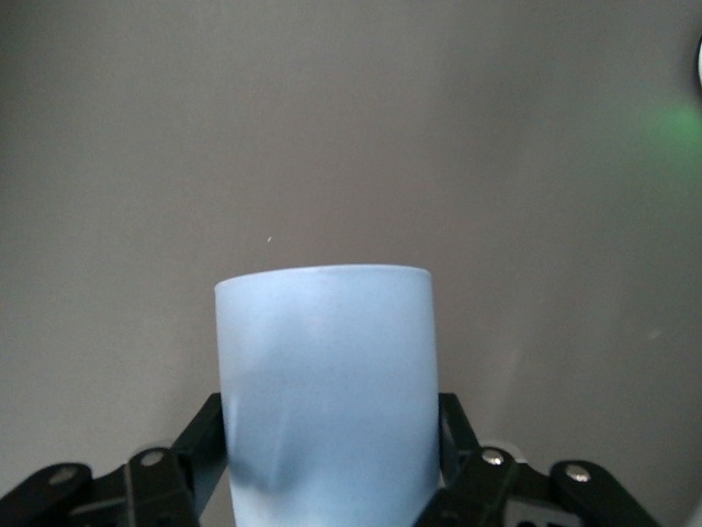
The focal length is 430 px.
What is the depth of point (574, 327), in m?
0.552
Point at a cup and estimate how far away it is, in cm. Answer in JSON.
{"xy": [330, 397], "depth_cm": 11.5}
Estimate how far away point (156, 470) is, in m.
0.107
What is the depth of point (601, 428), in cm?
58.2
